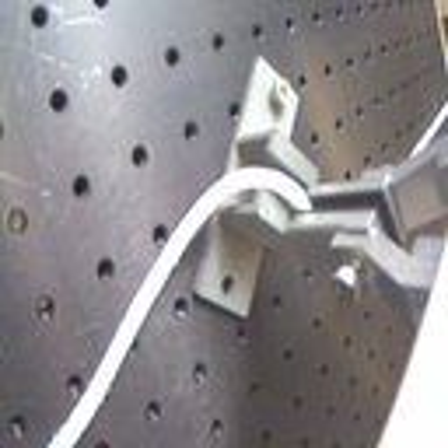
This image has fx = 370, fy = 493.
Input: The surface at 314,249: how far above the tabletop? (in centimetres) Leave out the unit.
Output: 4.6
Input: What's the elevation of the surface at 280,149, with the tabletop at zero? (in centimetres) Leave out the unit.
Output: 2.8
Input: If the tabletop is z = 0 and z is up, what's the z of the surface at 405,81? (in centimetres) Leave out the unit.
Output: 0.0
